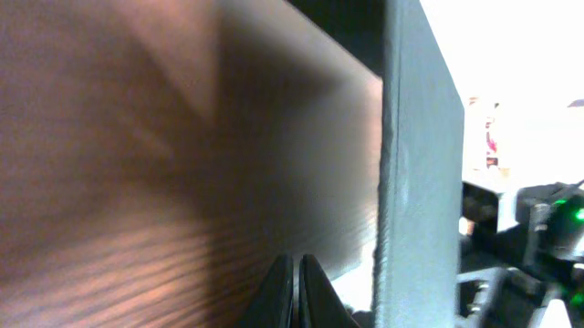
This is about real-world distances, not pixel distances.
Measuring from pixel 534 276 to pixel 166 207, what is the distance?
0.312m

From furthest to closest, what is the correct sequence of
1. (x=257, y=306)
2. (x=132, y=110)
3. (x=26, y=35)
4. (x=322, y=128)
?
1. (x=322, y=128)
2. (x=132, y=110)
3. (x=26, y=35)
4. (x=257, y=306)

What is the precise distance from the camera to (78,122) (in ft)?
0.306

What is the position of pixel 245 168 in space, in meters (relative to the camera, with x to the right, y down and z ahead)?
(-0.026, 0.002, 0.156)

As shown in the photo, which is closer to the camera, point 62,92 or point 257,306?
point 257,306

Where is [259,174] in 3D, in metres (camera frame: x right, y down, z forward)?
(-0.019, 0.006, 0.165)

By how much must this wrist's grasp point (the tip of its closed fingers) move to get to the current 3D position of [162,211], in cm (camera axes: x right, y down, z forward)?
(-5.1, -1.5, 2.2)

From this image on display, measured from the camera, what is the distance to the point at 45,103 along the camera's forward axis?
86mm

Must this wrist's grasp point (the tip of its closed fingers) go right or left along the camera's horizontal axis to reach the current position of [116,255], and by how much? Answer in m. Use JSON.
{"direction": "left", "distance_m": 0.061}

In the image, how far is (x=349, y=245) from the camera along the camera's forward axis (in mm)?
268

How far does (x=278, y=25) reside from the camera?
0.580 feet

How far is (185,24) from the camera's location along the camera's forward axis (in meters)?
0.124

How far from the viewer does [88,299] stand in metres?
0.096

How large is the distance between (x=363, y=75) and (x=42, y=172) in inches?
10.31

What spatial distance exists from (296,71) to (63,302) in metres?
0.162

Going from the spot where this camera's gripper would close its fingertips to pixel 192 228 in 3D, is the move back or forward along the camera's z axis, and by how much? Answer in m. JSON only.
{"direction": "forward", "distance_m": 0.034}

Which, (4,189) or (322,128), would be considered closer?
(4,189)

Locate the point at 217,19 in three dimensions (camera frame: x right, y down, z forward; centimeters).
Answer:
(-3.6, -6.8, 13.8)

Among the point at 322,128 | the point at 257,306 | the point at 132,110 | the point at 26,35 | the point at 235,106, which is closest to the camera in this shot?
the point at 257,306

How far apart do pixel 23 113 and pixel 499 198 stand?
287 mm

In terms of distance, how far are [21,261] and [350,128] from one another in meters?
0.230

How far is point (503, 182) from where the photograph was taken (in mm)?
247

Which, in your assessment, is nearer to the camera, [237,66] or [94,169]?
[94,169]

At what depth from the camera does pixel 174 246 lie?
0.401 feet

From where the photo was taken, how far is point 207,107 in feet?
0.443

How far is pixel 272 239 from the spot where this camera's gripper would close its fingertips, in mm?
82

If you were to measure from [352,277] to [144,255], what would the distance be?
8.26 inches
